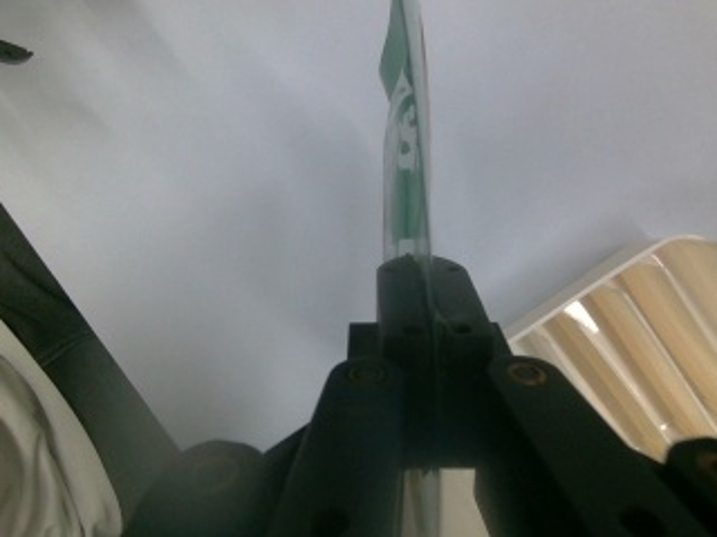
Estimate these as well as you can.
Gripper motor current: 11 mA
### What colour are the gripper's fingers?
The gripper's fingers are black.

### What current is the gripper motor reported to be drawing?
The gripper motor is reported to be drawing 11 mA.

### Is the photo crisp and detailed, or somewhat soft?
It is somewhat soft, with little fine detail.

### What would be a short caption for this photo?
Robot gripper holding a clear plastic packet

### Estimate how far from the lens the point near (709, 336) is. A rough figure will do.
11 in

